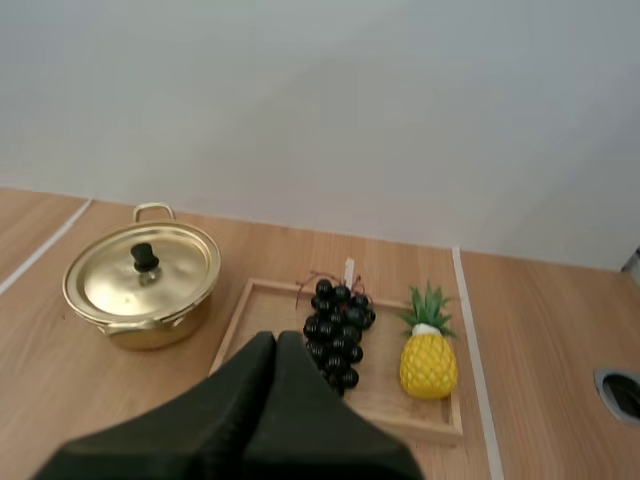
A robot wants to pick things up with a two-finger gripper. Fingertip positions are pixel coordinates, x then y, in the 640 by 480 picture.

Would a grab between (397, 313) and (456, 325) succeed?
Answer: Yes

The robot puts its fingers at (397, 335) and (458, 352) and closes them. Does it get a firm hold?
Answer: Yes

